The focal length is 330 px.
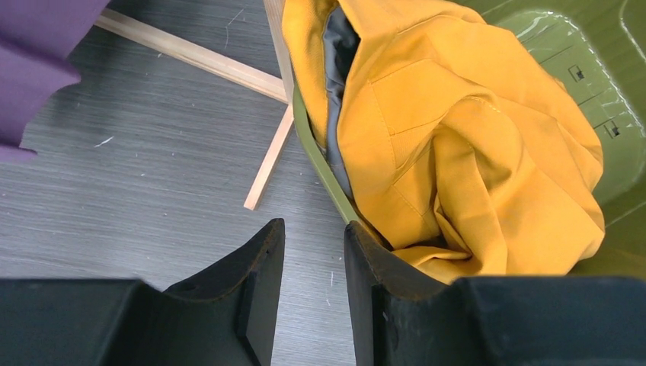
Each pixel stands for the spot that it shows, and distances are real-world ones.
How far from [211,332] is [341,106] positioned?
178 millimetres

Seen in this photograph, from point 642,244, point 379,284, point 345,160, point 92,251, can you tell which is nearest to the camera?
point 379,284

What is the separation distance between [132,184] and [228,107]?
144 millimetres

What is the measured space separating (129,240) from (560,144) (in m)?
0.446

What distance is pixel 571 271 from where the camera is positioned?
276 mm

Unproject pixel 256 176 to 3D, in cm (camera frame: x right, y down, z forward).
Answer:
(-7.3, -1.2, 38.7)

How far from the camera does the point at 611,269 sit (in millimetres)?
260

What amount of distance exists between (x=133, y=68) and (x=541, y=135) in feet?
1.446

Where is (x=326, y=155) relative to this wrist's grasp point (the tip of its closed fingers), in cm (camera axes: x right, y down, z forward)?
(0.8, -4.1, 9.0)

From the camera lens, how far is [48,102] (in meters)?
0.392

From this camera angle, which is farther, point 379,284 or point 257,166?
point 257,166

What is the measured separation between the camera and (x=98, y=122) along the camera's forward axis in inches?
15.37

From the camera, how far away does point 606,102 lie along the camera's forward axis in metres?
0.379

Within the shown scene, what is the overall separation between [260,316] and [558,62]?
45.6cm

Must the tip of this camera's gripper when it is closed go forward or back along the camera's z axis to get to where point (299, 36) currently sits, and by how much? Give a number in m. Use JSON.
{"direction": "forward", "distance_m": 0.052}

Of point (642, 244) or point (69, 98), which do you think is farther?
point (69, 98)

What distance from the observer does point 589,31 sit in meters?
0.378

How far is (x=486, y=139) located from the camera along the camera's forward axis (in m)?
0.237

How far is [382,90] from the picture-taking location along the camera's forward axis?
0.739 ft

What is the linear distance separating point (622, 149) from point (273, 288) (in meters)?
0.457

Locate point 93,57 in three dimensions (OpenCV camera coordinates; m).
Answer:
(-0.275, -0.158, 0.398)

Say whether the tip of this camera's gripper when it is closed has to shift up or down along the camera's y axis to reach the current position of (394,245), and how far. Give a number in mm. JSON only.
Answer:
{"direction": "down", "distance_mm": 37}

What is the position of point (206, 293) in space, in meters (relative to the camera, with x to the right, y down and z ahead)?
(-0.023, 0.022, 0.069)

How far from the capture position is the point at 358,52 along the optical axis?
0.577 feet

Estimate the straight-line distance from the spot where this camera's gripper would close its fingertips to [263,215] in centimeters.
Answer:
24.3

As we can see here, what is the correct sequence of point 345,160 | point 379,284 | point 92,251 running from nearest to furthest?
point 379,284 < point 345,160 < point 92,251
